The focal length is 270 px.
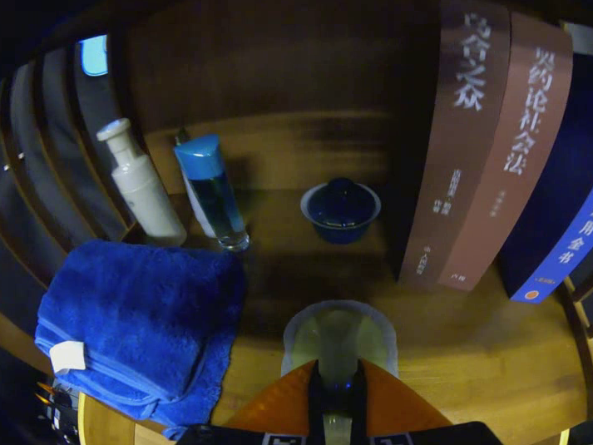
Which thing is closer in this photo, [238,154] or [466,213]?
[466,213]

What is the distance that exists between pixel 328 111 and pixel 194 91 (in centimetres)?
16.6

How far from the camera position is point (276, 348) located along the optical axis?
19.5cm

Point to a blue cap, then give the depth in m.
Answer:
[200,153], 0.200 m

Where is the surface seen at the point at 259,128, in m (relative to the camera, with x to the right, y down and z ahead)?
(-0.048, -0.130, 0.310)

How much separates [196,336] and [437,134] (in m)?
0.20

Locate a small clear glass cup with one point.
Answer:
(340,333)

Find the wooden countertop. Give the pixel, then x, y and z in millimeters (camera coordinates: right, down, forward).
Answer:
(467, 360), at (132, 122, 156)

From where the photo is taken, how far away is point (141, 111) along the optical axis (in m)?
0.30

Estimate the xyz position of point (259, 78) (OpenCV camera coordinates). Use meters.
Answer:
(-0.048, -0.184, 0.262)

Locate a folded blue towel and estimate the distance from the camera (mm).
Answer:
(142, 318), 159 mm

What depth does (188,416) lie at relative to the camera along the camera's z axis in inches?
5.12

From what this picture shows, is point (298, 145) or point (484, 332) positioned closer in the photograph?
point (484, 332)

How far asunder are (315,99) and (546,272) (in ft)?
0.97

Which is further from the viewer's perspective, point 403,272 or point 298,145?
point 298,145

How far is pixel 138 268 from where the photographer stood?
195 mm

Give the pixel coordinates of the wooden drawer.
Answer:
(114, 439)

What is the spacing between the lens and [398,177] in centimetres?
32.2

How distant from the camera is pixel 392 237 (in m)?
0.28

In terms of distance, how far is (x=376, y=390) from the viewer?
0.09 meters

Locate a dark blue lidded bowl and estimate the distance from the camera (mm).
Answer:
(340, 208), 245 mm

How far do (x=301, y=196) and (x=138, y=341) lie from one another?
271 millimetres

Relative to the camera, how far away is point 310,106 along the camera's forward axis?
0.28m
